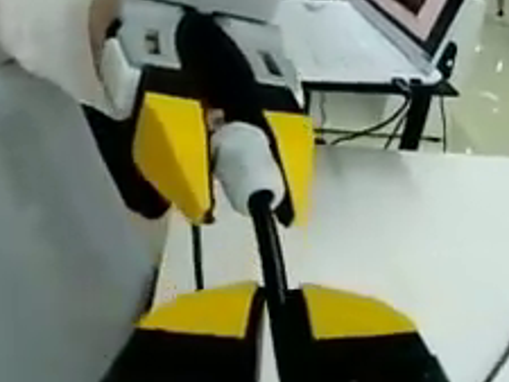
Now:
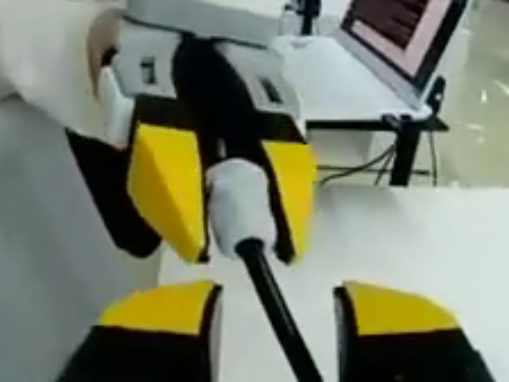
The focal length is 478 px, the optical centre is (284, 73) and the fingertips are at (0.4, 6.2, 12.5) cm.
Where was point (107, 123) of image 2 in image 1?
[111, 92]
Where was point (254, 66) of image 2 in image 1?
[254, 40]
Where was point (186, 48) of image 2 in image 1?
[189, 22]
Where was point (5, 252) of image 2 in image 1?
[15, 212]
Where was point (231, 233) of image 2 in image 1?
[243, 188]
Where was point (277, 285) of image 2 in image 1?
[279, 245]
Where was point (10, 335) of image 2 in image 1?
[21, 299]
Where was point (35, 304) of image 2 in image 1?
[46, 266]
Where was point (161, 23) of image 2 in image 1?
out of view
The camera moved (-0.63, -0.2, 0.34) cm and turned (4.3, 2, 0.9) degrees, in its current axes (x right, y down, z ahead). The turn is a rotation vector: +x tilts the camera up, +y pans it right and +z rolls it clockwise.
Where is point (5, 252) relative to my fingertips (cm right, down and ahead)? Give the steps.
Match in image 1: (15, 212)
Lens distortion: too large to triangulate
Estimated depth ≈ 26.2 cm
Right of the camera ≈ -18.5 cm
Down from the camera ≈ 11.9 cm
From the fingertips = (right, down, depth) - fingertips = (-18.5, 11.9, 26.2) - (0.4, 6.2, 12.5) = (-18.9, 5.7, 13.7) cm
Between the fingers? no
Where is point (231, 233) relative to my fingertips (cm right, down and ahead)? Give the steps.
Match in image 1: (243, 188)
Lens distortion: small
Corrected for the turn = (243, 188) rotated by (-4.3, -2, -0.9) degrees = (227, 228)
Shift in y = 228 - 233 = -5 px, too small to triangulate
Estimated depth ≈ 13.5 cm
Right of the camera ≈ -1.6 cm
Down from the camera ≈ 4.7 cm
From the fingertips = (right, down, depth) - fingertips = (-1.6, 4.7, 13.5) - (0.4, 6.2, 12.5) = (-2.0, -1.5, 1.0) cm
Between the fingers? maybe
